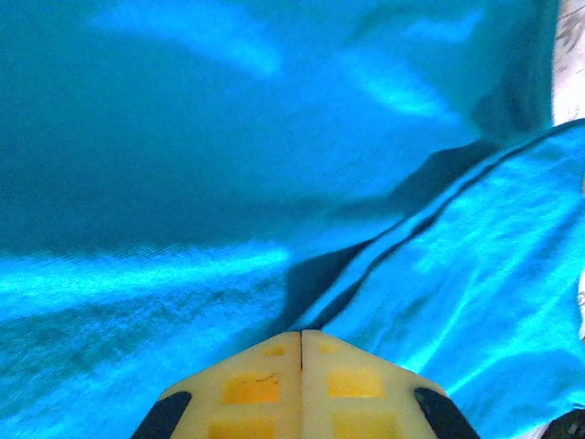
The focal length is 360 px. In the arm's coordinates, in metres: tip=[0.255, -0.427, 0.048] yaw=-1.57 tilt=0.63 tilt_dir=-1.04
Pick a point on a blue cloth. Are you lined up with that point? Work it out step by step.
Blue cloth: pixel (234, 174)
Where the gripper would land if lowered vertically: (258, 315)
Error right in the picture ≈ -0.006 m
Error up in the picture ≈ 0.046 m
Picture right, in the arm's axes = (cos(yaw), sin(yaw)) = (cos(-1.57), sin(-1.57)) = (0.001, -1.000)
Picture up, in the arm's axes = (-sin(yaw), cos(yaw)) = (1.000, 0.001)
Move = error right · picture right + error up · picture up = -0.006 · (0.001, -1.000) + 0.046 · (1.000, 0.001) = (0.046, 0.006) m
New position = tip + move = (0.255, -0.427) + (0.046, 0.006) = (0.301, -0.421) m
Length of the move = √(0.046² + 0.006²) = 0.046 m
Lined up (within 0.02 m)? 0.046 ≥ 0.02, so no
